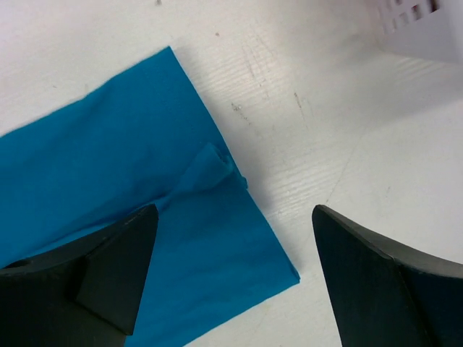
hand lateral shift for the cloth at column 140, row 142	6.4 centimetres left
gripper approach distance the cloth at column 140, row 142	5.9 centimetres
